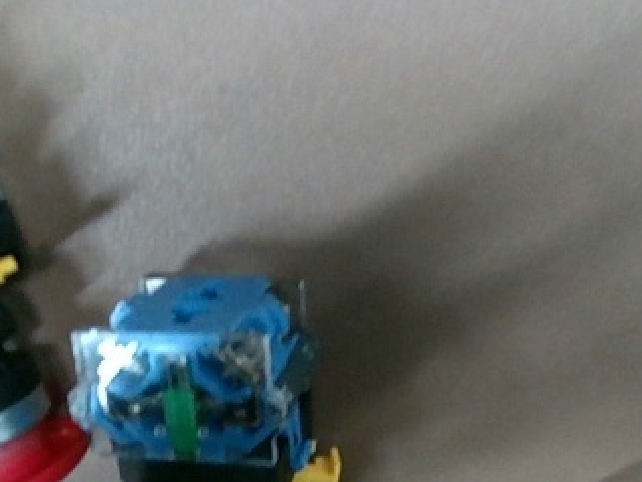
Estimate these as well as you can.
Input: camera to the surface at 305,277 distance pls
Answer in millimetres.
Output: 146 mm
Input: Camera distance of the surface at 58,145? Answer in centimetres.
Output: 14.6 cm
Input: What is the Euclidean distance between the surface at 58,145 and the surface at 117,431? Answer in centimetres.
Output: 5.5 cm
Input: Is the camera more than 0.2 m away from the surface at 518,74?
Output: No
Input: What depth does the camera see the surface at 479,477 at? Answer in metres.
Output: 0.153 m
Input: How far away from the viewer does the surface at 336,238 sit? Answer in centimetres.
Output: 14.1 cm
